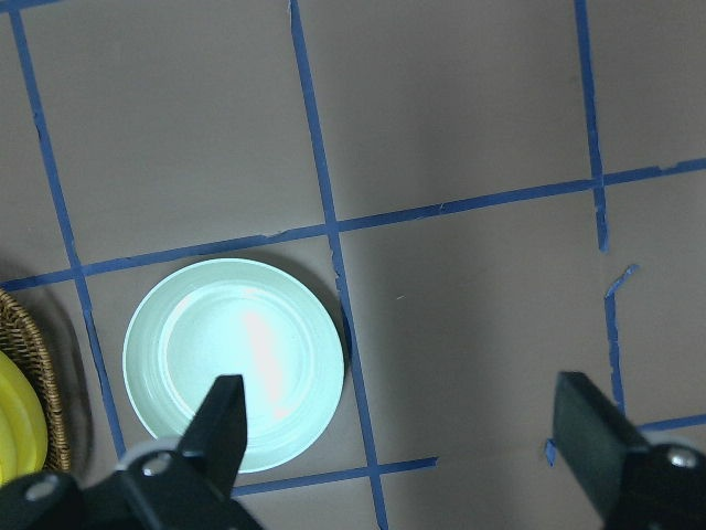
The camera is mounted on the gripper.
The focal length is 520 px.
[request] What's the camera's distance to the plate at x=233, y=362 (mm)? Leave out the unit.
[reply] 480
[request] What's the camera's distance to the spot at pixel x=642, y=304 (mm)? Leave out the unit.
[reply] 471
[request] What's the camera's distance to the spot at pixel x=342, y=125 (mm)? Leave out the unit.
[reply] 450
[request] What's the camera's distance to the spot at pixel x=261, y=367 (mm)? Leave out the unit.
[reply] 480
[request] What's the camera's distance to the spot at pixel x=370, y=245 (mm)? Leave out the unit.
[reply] 466
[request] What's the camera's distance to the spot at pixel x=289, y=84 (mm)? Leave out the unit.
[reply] 445
